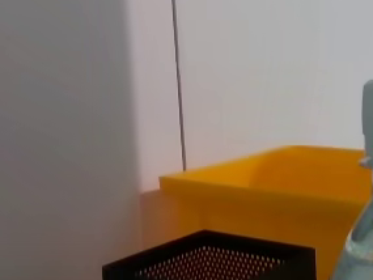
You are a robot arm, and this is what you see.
The depth of the spot at pixel (355, 41) is seventy-two centimetres.
The depth of the spot at pixel (270, 62) is sixty-two centimetres.
The depth of the spot at pixel (296, 229) is forty-four centimetres.
The depth of the spot at pixel (53, 66) is forty-seven centimetres.
The depth of the spot at pixel (131, 257) is thirty-eight centimetres.
